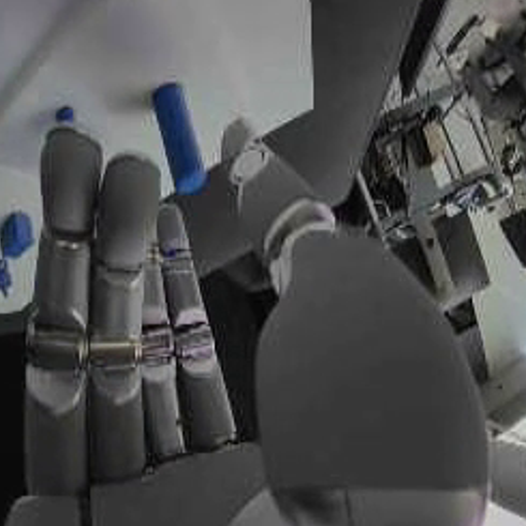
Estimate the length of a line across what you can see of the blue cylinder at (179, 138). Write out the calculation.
Physical size: about 4.7 cm
Edges: (164, 83), (194, 193)
Apparent size = sqrt((194 - 164)^2 + (193 - 83)^2) = 114 px
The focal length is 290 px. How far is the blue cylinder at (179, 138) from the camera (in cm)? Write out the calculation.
Depth = focal length * physical size / apparent size = 290 * 4.7 / 114 = 12.0 cm
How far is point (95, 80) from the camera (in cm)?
10.5
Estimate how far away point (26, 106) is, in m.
0.10
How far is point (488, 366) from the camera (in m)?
2.75
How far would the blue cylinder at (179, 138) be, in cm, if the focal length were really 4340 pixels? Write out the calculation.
Depth = focal length * physical size / apparent size = 4340 * 4.7 / 114 = 178.9 cm
